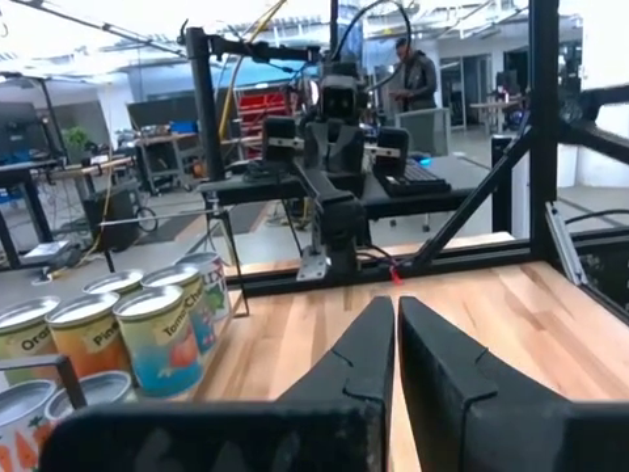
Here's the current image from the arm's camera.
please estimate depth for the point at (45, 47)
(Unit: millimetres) Depth: 4727 millimetres.
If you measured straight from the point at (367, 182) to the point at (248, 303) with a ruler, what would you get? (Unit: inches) Straight line: 25.5 inches.
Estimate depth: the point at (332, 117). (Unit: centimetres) The depth is 57.4 centimetres.
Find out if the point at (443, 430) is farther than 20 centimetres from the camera No
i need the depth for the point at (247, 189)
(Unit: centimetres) The depth is 114.6 centimetres.
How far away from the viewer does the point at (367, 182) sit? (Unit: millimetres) The camera is 1276 millimetres from the point at (367, 182).
